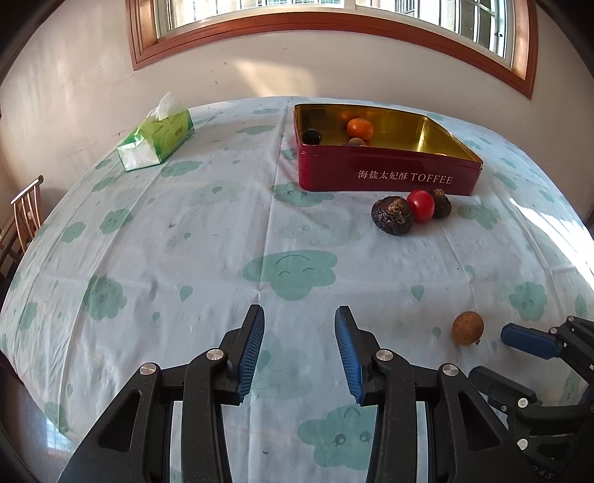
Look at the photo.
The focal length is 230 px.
Q: The point at (259, 289) or the point at (403, 80): which one is nearer the camera? Use a full sentence.
A: Of the point at (259, 289) and the point at (403, 80), the one in front from the camera's view is the point at (259, 289).
Q: The point at (186, 263) or the point at (154, 118): which one is nearer the camera? Use a full sentence.
A: Of the point at (186, 263) and the point at (154, 118), the one in front from the camera's view is the point at (186, 263).
Q: The point at (149, 82) or the point at (143, 334): which one is nearer the camera? Use a full sentence.
A: Of the point at (149, 82) and the point at (143, 334), the one in front from the camera's view is the point at (143, 334).
Q: Can you tell how far the point at (242, 240) is from the camera? Report lengths in inches. A rough figure will do. Use a full sentence.
A: The distance between the lens and the point at (242, 240) is 7 inches.
Q: how far between the point at (154, 118) and the point at (242, 240)
Report lengths in inches. A rough figure will do. Use a full sentence.
A: Going straight from the point at (154, 118) to the point at (242, 240) covers 12 inches.
